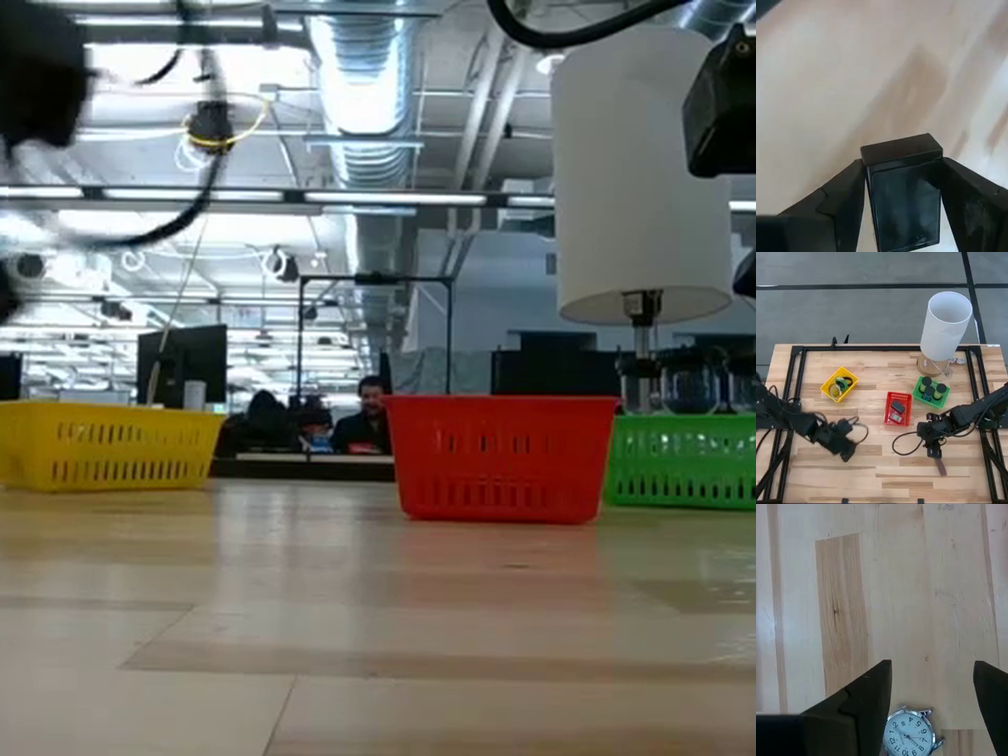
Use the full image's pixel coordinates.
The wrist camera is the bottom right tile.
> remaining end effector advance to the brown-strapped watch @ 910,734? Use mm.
I'd say 28 millimetres.
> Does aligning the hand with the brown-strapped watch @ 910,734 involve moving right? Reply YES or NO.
NO
